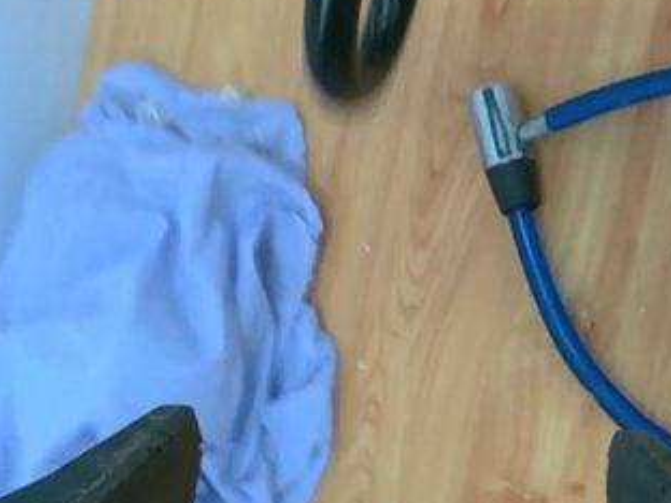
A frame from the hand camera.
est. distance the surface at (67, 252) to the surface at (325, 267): 16.3 cm
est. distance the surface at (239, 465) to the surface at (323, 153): 18.2 cm
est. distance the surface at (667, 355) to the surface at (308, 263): 20.8 cm
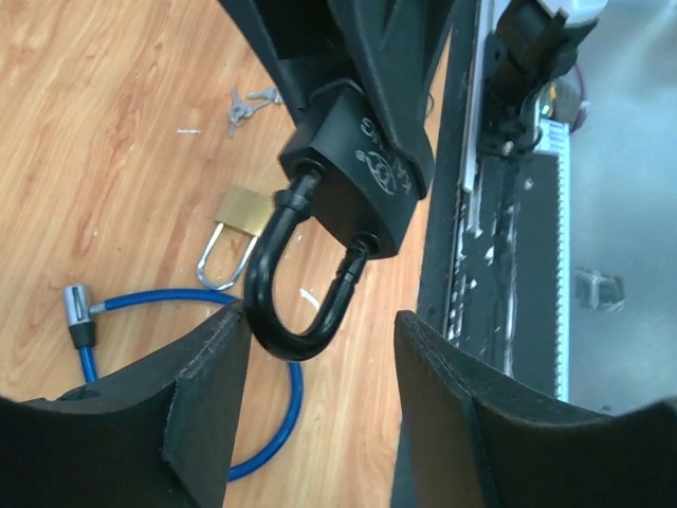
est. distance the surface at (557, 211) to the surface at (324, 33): 45.6 cm
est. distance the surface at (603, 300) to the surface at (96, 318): 54.2 cm
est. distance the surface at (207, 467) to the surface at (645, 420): 8.9 cm
